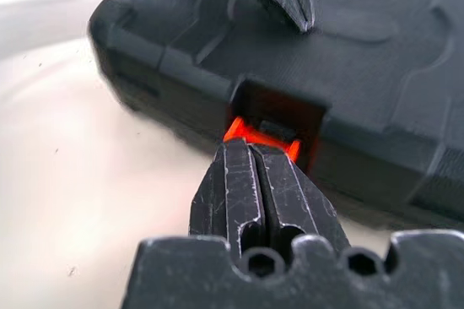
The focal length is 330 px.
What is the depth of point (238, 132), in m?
0.14
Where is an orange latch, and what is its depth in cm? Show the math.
Position in the image: (239, 130)
Opposite edges: (229, 128), (300, 149)
Apparent span = sqrt((300 - 229)^2 + (149 - 128)^2) = 74 px
Real span: about 2.9 cm
Distance from the camera = focal length * real span / apparent span = 330 * 2.9 / 74 = 12.9 cm
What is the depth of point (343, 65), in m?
0.14
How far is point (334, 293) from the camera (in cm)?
4.5
